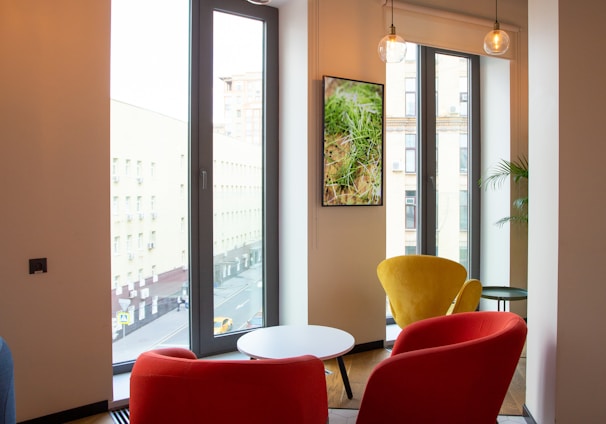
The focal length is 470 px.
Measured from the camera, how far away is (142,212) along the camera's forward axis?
11.5 ft

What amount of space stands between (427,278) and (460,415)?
5.77ft

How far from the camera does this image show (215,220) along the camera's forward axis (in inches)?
152

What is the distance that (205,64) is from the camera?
148 inches

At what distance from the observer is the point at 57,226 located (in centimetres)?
283

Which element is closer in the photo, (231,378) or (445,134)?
(231,378)

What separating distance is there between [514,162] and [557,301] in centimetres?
266

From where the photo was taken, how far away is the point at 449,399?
6.27 ft

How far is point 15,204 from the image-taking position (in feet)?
8.86

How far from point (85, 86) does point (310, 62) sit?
168cm

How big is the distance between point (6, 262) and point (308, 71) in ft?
8.05

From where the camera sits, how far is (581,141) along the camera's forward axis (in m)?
2.36

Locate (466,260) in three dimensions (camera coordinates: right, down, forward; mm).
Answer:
(1731, 514, 5023)

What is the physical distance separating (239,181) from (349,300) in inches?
53.5

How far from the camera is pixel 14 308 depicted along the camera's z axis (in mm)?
2705

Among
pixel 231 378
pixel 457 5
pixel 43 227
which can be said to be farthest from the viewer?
pixel 457 5

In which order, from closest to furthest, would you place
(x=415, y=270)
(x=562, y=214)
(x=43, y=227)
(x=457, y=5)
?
(x=562, y=214) < (x=43, y=227) < (x=415, y=270) < (x=457, y=5)

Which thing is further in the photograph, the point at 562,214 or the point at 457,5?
the point at 457,5

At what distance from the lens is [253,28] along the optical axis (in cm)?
404

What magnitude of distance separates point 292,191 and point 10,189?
2020 mm

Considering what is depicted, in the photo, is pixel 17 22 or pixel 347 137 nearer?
pixel 17 22

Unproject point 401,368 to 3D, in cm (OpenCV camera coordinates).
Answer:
(40, 63, 191)

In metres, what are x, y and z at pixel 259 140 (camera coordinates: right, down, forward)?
(-0.37, -0.61, 4.08)
